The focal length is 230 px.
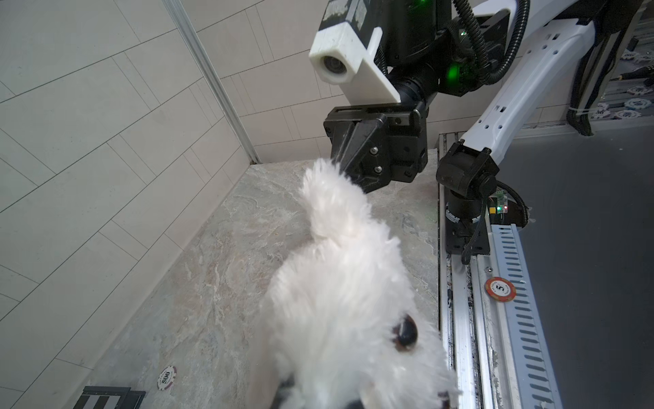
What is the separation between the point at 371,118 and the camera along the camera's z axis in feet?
0.681

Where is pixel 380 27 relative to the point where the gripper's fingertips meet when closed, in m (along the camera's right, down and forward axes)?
(0.053, -0.193, 0.088)

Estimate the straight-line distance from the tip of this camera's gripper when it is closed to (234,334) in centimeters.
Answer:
46.1

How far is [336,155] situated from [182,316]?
56.2 cm

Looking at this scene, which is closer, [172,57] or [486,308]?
[486,308]

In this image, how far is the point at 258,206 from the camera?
2.489ft

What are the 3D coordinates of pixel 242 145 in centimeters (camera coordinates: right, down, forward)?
(-31.3, -28.7, 97.3)

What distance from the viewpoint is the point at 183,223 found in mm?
755

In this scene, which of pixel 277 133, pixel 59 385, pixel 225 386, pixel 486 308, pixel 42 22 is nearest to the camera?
pixel 486 308

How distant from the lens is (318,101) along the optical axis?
76.7cm

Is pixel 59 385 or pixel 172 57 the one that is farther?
pixel 172 57

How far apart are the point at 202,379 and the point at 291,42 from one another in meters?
0.817

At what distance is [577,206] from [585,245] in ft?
0.290

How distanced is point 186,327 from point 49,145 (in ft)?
1.536

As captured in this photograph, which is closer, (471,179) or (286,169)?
(471,179)

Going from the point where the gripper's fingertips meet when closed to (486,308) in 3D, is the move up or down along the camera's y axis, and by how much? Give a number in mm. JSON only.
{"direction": "down", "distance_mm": 87}

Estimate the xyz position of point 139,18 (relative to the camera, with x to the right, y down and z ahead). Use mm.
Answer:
(-477, -507, 621)

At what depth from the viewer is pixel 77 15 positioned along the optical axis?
20.28 inches

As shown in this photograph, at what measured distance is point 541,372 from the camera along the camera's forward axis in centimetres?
30.3

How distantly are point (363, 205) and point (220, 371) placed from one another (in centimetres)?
47.9

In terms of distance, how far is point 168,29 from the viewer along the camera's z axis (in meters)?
0.689

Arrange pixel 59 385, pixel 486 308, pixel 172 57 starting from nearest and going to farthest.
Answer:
pixel 486 308 < pixel 59 385 < pixel 172 57

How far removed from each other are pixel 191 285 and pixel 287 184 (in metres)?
0.403

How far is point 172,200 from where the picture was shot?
72.3 cm

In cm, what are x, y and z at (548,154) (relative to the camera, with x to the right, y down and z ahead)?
(54.5, -14.0, 53.3)

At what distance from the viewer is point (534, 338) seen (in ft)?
1.076

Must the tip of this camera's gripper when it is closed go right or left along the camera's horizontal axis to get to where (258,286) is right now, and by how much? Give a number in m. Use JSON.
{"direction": "left", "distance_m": 0.137}
